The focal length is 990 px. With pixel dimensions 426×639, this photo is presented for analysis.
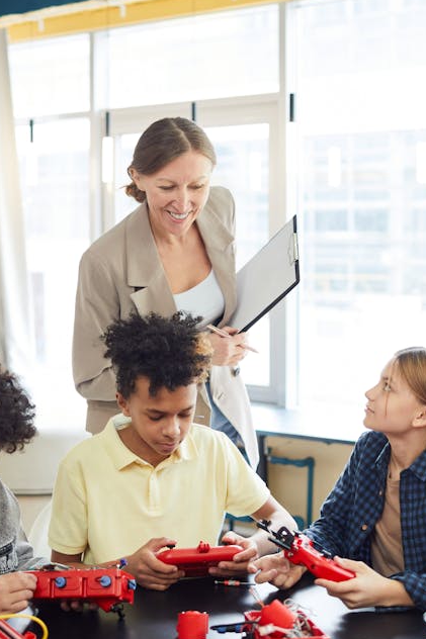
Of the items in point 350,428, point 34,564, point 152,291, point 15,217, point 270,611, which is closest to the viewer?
point 270,611

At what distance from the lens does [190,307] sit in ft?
8.09

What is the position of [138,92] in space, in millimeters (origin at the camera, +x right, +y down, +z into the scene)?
(-367, -1116, 4816)

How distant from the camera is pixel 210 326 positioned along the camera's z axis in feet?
7.96

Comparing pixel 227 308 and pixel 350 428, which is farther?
pixel 350 428

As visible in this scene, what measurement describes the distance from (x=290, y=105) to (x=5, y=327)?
194 cm

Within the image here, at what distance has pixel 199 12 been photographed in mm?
4559

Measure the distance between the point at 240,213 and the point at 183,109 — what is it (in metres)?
0.58

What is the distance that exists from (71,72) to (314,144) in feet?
4.83

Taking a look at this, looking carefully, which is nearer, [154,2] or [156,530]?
[156,530]

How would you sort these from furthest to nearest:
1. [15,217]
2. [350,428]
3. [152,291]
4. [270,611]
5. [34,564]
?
[15,217] > [350,428] > [152,291] > [34,564] > [270,611]

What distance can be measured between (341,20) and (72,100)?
1.55 meters

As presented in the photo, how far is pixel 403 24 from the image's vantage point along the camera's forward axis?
4058 millimetres

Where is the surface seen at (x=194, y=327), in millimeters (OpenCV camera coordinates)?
(-39, 16, 2130)

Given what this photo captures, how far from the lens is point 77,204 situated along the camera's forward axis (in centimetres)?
513

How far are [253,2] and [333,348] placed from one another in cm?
158

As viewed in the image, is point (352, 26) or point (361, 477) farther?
point (352, 26)

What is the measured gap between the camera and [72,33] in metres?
5.03

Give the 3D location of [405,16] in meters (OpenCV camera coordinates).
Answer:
(0.79, -1.24, 4.05)

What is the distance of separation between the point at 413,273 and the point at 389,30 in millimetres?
1009

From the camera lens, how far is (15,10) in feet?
17.0

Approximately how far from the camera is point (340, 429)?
400cm

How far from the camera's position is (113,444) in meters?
1.95
